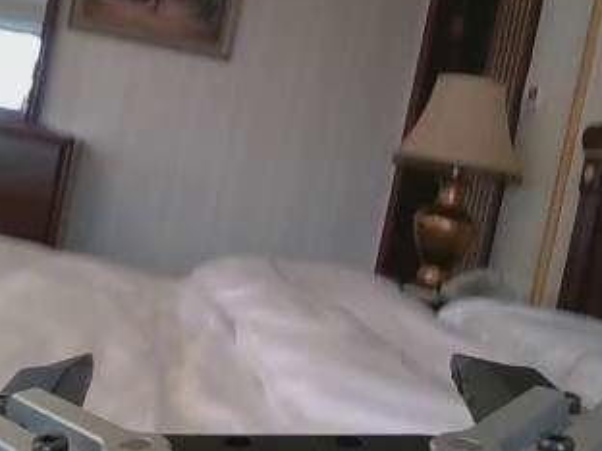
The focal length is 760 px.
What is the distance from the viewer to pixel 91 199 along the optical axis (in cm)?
361.8

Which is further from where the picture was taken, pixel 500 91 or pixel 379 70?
pixel 379 70

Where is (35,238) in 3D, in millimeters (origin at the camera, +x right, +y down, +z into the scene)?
(-1123, 54, 3121)

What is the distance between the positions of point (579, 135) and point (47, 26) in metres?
2.430

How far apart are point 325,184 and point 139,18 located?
122.9cm

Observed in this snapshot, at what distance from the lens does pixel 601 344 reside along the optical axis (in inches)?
59.68

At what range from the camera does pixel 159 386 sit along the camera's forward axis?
2.784 feet

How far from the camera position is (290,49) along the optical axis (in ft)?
12.319

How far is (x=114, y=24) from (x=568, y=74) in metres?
2.115

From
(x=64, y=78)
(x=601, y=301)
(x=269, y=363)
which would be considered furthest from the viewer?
(x=64, y=78)

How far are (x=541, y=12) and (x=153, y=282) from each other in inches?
72.39

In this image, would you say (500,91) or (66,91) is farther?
(66,91)

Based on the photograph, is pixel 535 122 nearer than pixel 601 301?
No

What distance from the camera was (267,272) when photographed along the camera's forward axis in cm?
157.6

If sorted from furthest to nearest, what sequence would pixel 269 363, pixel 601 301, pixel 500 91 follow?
pixel 500 91 → pixel 601 301 → pixel 269 363

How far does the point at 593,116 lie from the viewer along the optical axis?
7.527 ft

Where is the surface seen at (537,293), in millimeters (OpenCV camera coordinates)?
(727, 210, 2416)

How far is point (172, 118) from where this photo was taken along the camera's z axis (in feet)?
12.019

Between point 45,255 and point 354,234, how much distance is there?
96.88 inches

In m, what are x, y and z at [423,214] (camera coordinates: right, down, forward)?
(0.414, -0.038, 2.630)

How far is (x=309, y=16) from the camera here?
3761mm

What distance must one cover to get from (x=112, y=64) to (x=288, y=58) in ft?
2.844

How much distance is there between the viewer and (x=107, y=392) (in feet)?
2.591
